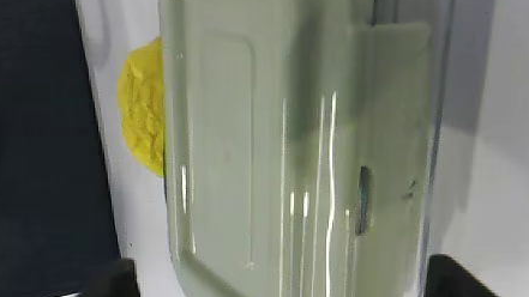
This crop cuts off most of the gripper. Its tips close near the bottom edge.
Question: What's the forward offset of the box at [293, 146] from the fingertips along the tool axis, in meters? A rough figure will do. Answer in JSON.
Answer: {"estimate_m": 0.04}

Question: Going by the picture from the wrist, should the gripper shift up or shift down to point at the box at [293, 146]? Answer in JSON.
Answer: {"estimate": "up"}

